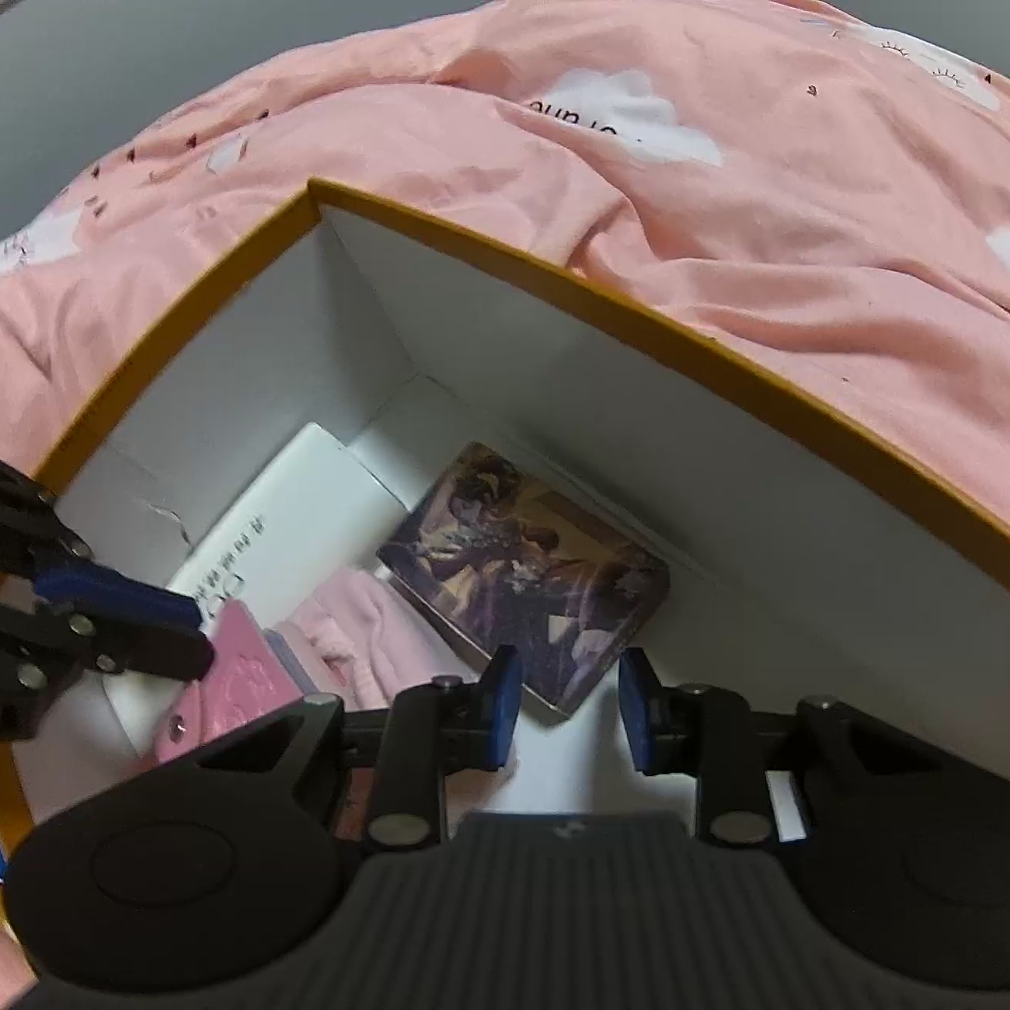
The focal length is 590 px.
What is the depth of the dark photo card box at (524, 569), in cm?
19.7
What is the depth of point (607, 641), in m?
0.17
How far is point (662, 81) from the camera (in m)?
0.31
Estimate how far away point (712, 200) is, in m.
0.28
